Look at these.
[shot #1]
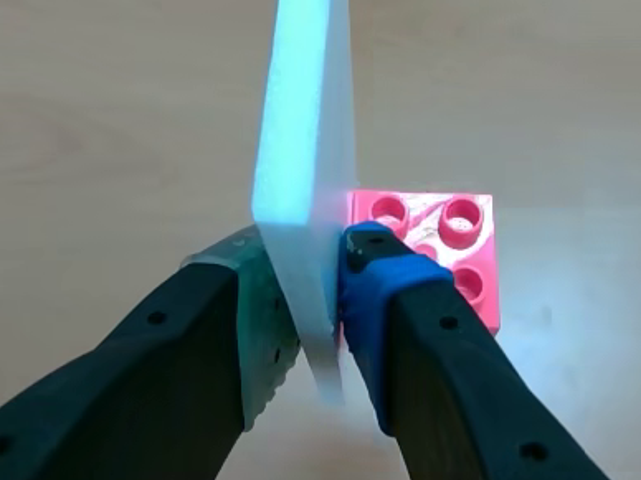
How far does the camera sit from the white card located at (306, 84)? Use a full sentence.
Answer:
Looking through the camera, the white card located at (306, 84) is about 7.7 cm away.
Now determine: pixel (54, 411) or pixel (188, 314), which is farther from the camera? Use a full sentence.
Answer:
Of pixel (54, 411) and pixel (188, 314), the one sitting further away is pixel (188, 314).
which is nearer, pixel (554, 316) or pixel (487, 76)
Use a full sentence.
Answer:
Comparing how far pixel (554, 316) and pixel (487, 76) are from the camera, the nearer is pixel (554, 316).
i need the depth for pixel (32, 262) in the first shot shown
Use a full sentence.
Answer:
The z-distance from the camera to pixel (32, 262) in the first shot shown is 25.9 cm.
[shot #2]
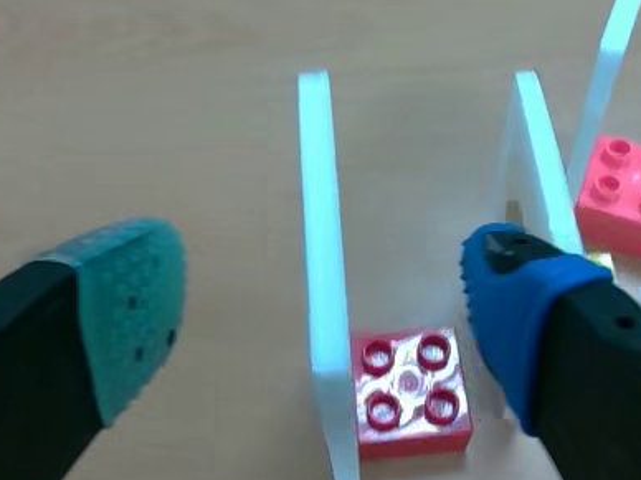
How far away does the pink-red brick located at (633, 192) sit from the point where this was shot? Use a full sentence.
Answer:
The photo places the pink-red brick located at (633, 192) at a depth of 20.6 cm.
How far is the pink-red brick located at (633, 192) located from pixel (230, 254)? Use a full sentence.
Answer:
The actual distance between the pink-red brick located at (633, 192) and pixel (230, 254) is close to 14.3 cm.
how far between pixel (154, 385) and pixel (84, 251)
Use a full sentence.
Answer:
The actual distance between pixel (154, 385) and pixel (84, 251) is close to 11.5 cm.
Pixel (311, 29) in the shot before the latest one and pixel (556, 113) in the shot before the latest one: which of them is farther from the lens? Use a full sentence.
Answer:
Of pixel (311, 29) in the shot before the latest one and pixel (556, 113) in the shot before the latest one, the more distant from the viewpoint is pixel (556, 113) in the shot before the latest one.
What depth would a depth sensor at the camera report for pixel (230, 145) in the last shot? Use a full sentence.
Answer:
The photo places pixel (230, 145) in the last shot at a depth of 27.0 cm.
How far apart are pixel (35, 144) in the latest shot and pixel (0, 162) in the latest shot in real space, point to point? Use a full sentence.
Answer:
distance from pixel (35, 144) in the latest shot to pixel (0, 162) in the latest shot is roughly 1.5 cm
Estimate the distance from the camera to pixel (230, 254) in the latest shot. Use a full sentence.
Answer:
The depth of pixel (230, 254) in the latest shot is 24.2 cm.
